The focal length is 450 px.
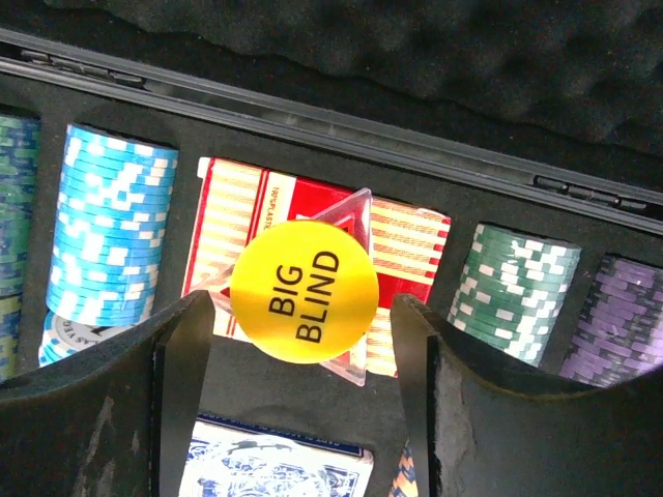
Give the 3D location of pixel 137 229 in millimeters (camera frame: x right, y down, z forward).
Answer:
(-69, -7, 157)

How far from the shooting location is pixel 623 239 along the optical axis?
174 mm

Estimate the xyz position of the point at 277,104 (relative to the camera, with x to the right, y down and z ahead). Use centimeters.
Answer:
(-1.9, -5.0, 15.5)

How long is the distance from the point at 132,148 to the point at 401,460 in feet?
0.538

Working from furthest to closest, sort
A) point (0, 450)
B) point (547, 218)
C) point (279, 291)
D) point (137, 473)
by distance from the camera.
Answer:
point (547, 218)
point (279, 291)
point (137, 473)
point (0, 450)

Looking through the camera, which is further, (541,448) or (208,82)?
(208,82)

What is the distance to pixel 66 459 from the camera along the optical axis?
0.063 meters

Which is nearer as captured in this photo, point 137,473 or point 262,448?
point 137,473

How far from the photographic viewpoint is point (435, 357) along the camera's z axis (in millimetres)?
93

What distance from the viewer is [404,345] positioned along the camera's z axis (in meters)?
0.126

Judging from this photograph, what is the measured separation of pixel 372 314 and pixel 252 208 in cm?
5.6

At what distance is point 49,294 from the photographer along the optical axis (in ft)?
0.528

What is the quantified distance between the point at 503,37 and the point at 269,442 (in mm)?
172

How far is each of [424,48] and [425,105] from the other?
2.0cm

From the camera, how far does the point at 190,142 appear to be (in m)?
0.161

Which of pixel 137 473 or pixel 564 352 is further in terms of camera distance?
pixel 564 352

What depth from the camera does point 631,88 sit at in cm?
15.4

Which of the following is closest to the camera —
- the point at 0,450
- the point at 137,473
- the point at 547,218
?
the point at 0,450

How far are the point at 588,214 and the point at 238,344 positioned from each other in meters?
0.144

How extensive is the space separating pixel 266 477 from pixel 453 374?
0.440 feet

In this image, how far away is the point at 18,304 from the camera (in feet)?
0.571

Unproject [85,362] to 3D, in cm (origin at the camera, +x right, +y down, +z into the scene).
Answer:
(-4.8, 2.2, 8.5)

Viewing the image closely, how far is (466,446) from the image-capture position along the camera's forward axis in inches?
2.91

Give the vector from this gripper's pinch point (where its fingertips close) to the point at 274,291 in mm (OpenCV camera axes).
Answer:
(-9, -4, 1)

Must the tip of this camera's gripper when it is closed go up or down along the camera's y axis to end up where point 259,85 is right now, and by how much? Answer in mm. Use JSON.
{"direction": "up", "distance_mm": 75}

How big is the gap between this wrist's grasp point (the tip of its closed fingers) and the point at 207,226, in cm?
4.5

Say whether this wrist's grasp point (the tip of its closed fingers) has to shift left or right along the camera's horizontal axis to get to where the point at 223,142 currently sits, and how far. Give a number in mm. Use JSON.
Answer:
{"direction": "left", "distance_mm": 29}
